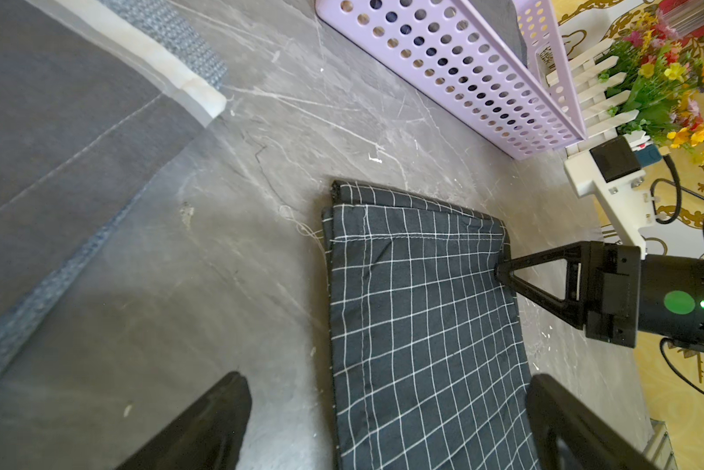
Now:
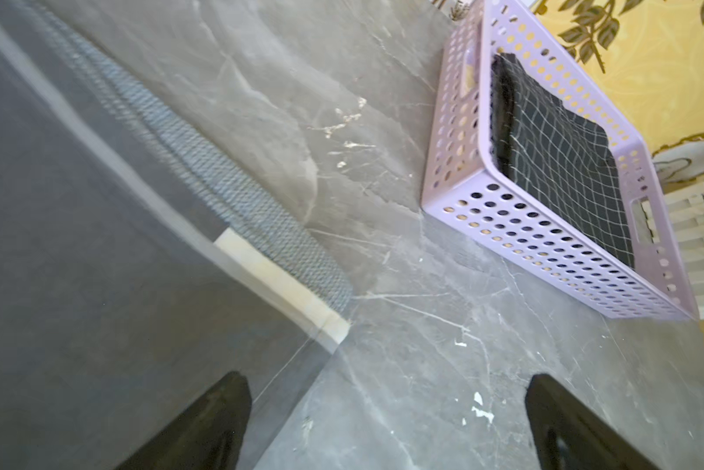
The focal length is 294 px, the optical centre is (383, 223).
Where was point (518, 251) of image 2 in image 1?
[429, 71]
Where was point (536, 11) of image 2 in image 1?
out of view
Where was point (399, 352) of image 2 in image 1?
[303, 156]
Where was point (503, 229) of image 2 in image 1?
[410, 34]
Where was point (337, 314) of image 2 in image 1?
[205, 81]
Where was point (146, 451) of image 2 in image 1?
on the gripper
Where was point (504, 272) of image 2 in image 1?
[419, 104]
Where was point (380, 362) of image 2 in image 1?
[280, 161]
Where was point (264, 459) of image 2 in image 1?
[125, 239]
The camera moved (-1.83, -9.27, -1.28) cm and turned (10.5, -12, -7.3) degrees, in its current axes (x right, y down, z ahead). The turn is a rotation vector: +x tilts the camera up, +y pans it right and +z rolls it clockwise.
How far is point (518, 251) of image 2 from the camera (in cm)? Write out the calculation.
Same point in image 1: (429, 71)
Lens distortion: small, but non-square pixels can throw off triangulation
Depth ≈ 27.6 cm
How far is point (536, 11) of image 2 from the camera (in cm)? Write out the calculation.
Same point in image 1: out of view, so can't triangulate
Depth ≈ 41.5 cm
